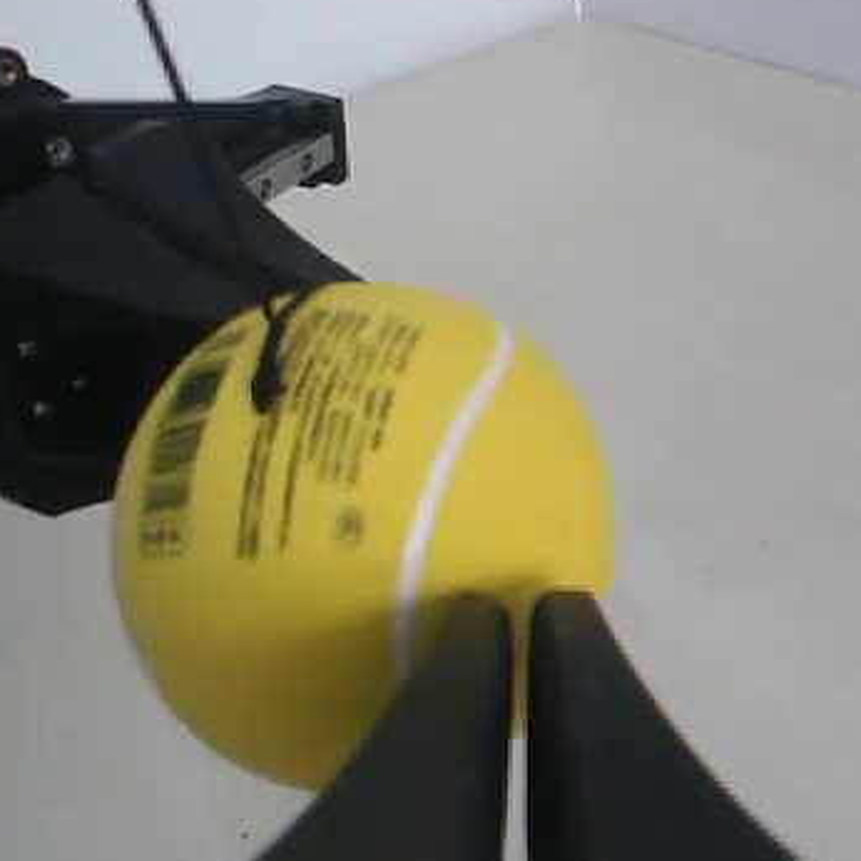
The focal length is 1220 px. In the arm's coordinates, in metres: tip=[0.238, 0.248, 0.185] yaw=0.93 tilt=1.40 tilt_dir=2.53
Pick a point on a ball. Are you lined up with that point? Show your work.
Ball: pixel (349, 511)
Where the gripper would land, going straight down: (526, 681)
Offset right in the image ≈ -0.013 m
Offset up in the image ≈ 0.004 m
Image right, in the arm's axes = (cos(yaw), sin(yaw)) = (cos(0.93), sin(0.93)) = (0.598, 0.802)
Image up, in the arm's axes = (-sin(yaw), cos(yaw)) = (-0.802, 0.598)
Move = offset right × image right + offset up × image up = -0.013 × (0.598, 0.802) + 0.004 × (-0.802, 0.598) = (-0.011, -0.008) m
New position = tip + move = (0.238, 0.248) + (-0.011, -0.008) = (0.227, 0.240) m
Length of the move = √((-0.011)² + (-0.008)²) = 0.014 m
Lined up (within 0.02 m)? 0.014 < 0.02, so yes
